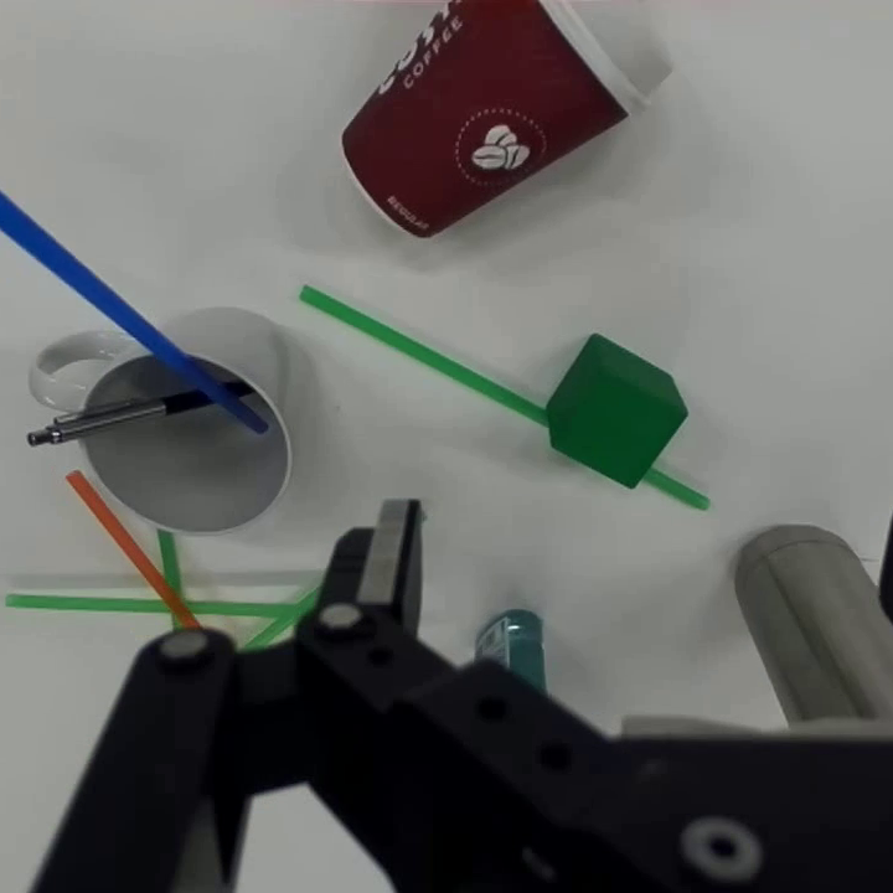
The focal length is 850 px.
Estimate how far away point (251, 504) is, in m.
0.40
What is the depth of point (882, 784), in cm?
8.1
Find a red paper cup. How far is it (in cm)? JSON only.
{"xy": [527, 72], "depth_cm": 31.0}
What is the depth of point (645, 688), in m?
0.55
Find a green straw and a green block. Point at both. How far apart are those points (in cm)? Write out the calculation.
Green straw: at (324, 302), depth ≈ 43.3 cm
Green block: at (617, 407), depth ≈ 40.3 cm
Difference in the image plane ≈ 15.5 cm
Depth difference = 43.3 - 40.3 = 3.0 cm
Total distance = √(difference in the image plane² + depth difference²) = √(15.5² + 3.0²) = 15.8 cm
